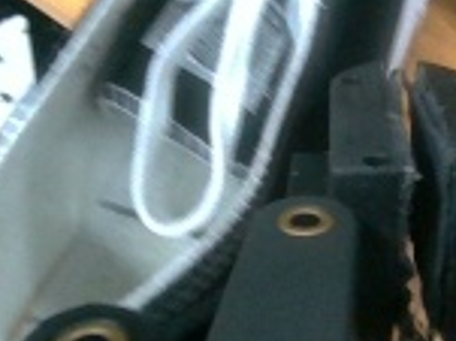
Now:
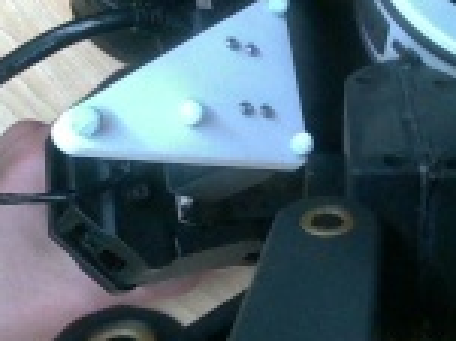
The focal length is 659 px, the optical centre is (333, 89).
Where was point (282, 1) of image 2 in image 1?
[21, 20]
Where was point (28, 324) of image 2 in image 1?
out of view
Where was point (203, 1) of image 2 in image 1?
out of view
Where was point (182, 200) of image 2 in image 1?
out of view
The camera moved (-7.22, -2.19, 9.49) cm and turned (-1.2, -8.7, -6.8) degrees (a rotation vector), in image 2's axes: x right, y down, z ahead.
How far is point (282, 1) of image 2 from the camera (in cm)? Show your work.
Same point in image 1: (21, 20)
Lens distortion: small
Corrected for the turn = (21, 20) rotated by (1.2, 8.7, 6.8) degrees = (146, -19)
Disparity in x = 146 - 282 = -136 px
Pixels from centre = 146 - 333 = -187 px
Depth = (focal length * move right - pixels from centre * move ahead) / disparity = (659 * (-7.22) - (-187) * 9.49) / (-136) = (-4757.98 - (-1774.63)) / (-136) = -2983.35 / (-136) = 21.9 cm
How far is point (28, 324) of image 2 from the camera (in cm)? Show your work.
Same point in image 1: out of view, so can't triangulate
Depth by eye ≈ 22.8 cm
